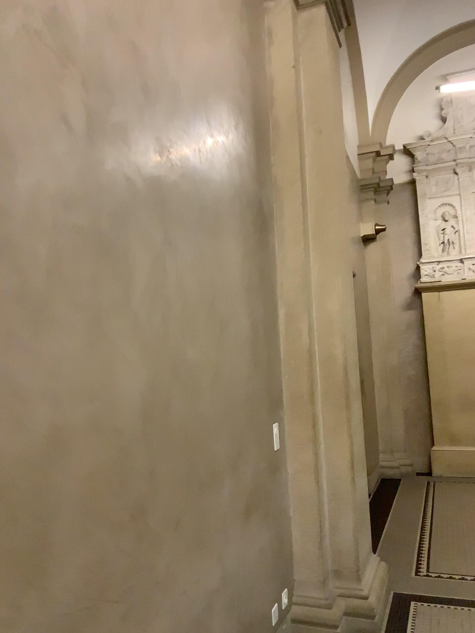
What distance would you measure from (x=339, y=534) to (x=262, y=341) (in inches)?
52.7

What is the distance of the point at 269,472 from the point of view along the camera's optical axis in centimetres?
293

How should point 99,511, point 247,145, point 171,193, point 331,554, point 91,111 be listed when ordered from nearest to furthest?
point 99,511, point 91,111, point 171,193, point 247,145, point 331,554

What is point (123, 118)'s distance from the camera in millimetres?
1719

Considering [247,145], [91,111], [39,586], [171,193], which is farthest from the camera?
[247,145]

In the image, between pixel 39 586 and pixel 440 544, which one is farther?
pixel 440 544

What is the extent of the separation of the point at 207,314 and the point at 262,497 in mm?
1114

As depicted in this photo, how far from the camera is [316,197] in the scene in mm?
3348

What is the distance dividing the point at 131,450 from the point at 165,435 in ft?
0.74

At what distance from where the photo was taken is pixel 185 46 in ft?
7.33

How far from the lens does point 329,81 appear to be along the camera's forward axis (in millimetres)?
3529

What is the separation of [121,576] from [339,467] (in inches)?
82.2

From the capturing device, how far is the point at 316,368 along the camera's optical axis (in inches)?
128

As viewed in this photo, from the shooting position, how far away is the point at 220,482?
223cm

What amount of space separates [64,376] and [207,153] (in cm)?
139

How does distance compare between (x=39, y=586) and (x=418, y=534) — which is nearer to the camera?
(x=39, y=586)

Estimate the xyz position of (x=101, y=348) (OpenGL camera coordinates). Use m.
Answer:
(-0.39, -0.10, -1.50)

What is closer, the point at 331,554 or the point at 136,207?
the point at 136,207

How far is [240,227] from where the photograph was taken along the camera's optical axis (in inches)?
107

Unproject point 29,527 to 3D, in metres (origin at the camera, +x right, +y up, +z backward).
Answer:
(-0.47, -0.48, -1.19)

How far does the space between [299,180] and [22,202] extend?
2312mm

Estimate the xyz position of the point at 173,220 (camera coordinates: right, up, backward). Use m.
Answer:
(-0.25, 0.36, -2.00)

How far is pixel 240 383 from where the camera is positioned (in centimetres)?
254
